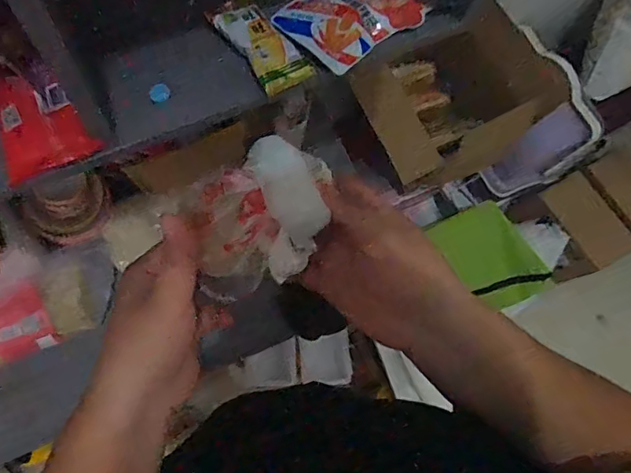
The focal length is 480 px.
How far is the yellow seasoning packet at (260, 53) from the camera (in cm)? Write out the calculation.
Endpoints: (229, 3), (294, 87)
Physical span ≈ 10.2 cm
Apparent span = √((294 − 229)² + (87 − 3)²) = 106 px
Depth = focal length × physical span / apparent span = 480 × 10.2 / 106 = 46.2 cm
